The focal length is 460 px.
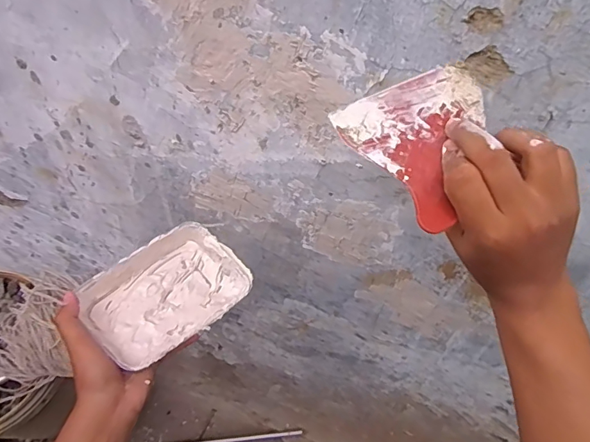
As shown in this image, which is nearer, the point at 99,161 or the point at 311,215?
the point at 311,215

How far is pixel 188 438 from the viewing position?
1488 mm

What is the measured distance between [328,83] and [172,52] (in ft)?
0.550

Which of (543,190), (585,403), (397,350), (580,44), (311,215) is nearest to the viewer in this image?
(543,190)

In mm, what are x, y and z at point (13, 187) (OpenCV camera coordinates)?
(-496, -59, 799)

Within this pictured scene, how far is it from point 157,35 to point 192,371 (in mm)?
1027

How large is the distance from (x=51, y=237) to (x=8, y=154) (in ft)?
0.791

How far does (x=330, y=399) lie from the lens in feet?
3.574

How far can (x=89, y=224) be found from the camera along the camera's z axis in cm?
81.2

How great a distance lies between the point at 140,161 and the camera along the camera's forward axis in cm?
62.5

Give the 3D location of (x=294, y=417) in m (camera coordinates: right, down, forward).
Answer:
(-0.001, 0.592, 1.370)

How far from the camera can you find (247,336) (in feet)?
3.175

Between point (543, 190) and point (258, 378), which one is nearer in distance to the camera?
point (543, 190)

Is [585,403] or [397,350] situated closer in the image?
[585,403]

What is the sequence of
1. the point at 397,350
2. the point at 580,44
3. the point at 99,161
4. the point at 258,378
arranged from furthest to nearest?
the point at 258,378 → the point at 397,350 → the point at 99,161 → the point at 580,44

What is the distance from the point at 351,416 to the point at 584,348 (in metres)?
0.908

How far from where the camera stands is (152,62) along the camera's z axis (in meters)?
0.488

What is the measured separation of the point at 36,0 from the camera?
0.474 m

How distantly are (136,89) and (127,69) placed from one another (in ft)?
0.083

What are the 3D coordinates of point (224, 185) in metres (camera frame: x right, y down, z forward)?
(-0.094, -0.047, 0.606)

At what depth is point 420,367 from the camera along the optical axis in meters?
0.827

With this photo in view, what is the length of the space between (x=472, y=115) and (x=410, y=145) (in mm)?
61

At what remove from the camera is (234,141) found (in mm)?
542
